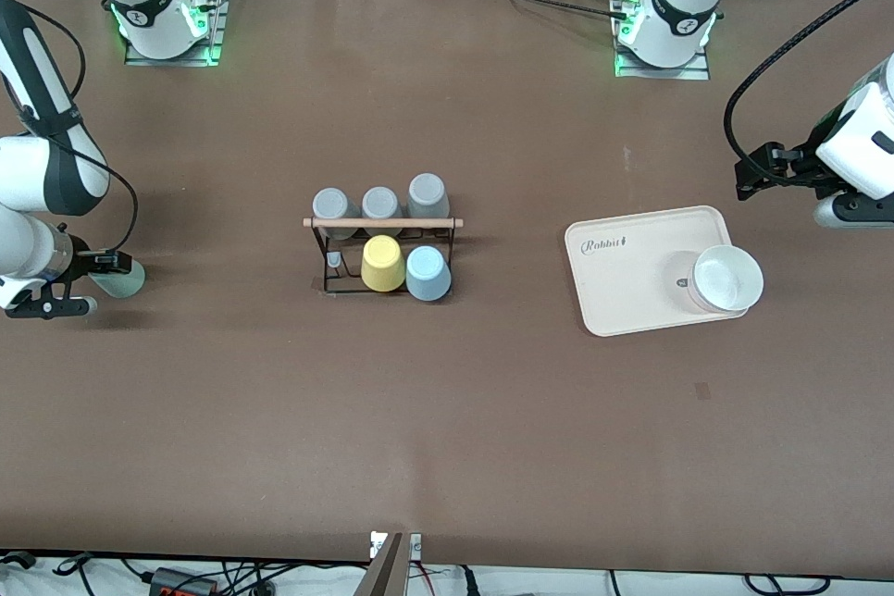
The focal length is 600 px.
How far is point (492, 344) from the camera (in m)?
1.075
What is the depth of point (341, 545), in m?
0.967
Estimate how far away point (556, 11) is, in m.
1.312
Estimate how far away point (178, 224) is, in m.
1.151
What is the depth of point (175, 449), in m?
1.016
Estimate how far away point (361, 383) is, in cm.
105.3
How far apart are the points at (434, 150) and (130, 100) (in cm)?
63.6
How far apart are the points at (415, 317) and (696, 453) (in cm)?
52.6
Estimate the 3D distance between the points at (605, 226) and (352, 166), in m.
0.502
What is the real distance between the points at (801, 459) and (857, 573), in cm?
17.9
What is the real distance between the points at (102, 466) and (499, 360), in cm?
69.4
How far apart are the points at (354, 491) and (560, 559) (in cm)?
34.6
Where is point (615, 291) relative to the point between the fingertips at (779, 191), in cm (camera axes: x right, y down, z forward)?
-4.9, 12.8, 40.8
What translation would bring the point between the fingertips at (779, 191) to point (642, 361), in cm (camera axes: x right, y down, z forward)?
-1.5, 25.1, 36.9
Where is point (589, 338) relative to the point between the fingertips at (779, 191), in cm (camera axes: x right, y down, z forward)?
-10.4, 21.2, 38.0
